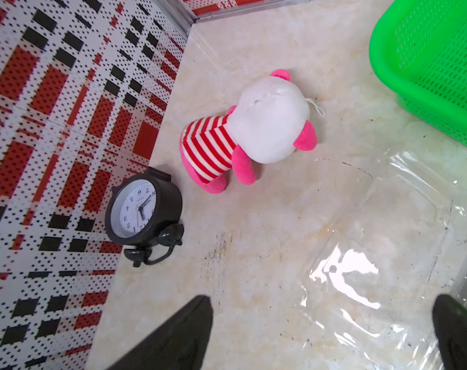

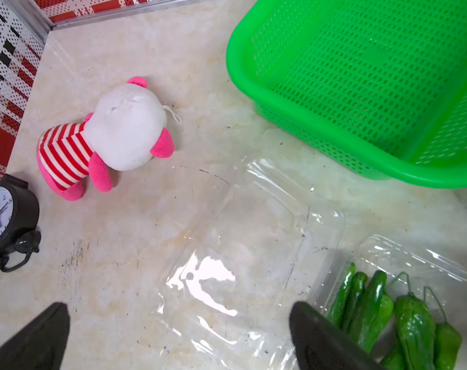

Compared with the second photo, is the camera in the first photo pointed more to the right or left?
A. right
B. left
B. left

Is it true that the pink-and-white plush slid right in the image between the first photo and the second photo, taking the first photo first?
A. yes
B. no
B. no

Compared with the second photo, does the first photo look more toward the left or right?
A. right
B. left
B. left

